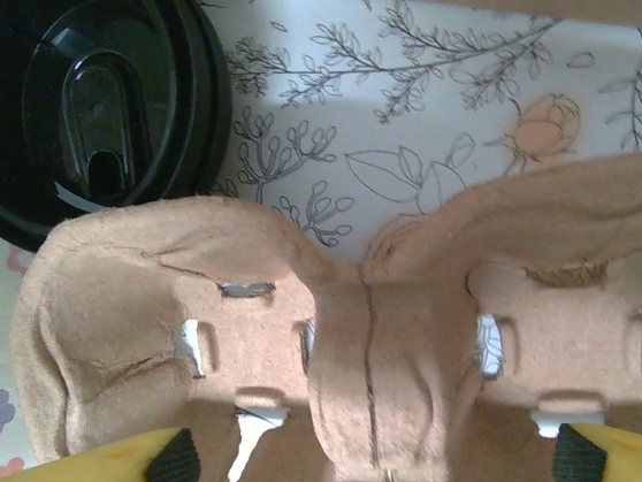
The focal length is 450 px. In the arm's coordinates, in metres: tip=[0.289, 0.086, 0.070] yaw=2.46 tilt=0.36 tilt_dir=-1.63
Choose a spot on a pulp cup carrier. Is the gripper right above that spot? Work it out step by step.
Pulp cup carrier: pixel (368, 334)
Going straight down, the gripper lands at: (390, 412)
Gap right in the image: about -0.006 m
Gap up in the image: about 0.020 m
Image right, in the arm's axes = (cos(yaw), sin(yaw)) = (cos(2.46), sin(2.46)) = (-0.777, 0.630)
Image up, in the arm's axes = (-sin(yaw), cos(yaw)) = (-0.630, -0.777)
Move = gap right * image right + gap up * image up = -0.006 * (-0.777, 0.630) + 0.020 * (-0.630, -0.777) = (-0.008, -0.019) m
Goal = tip + move = (0.289, 0.086) + (-0.008, -0.019) = (0.281, 0.067) m
Length of the move = sqrt((-0.008)^2 + (-0.019)^2) = 0.021 m
Lined up (within 0.02 m)? 0.021 >= 0.02, so no
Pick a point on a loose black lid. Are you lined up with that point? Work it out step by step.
Loose black lid: pixel (105, 105)
Going straight down, the gripper lands at: (390, 412)
Gap right in the image: about -0.092 m
Gap up in the image: about 0.082 m
Image right, in the arm's axes = (cos(yaw), sin(yaw)) = (cos(2.46), sin(2.46)) = (-0.777, 0.630)
Image up, in the arm's axes = (-sin(yaw), cos(yaw)) = (-0.630, -0.777)
Move = gap right * image right + gap up * image up = -0.092 * (-0.777, 0.630) + 0.082 * (-0.630, -0.777) = (0.020, -0.122) m
Goal = tip + move = (0.289, 0.086) + (0.020, -0.122) = (0.309, -0.036) m
Length of the move = sqrt(0.020^2 + (-0.122)^2) = 0.124 m
Lined up (within 0.02 m)? 0.124 >= 0.02, so no
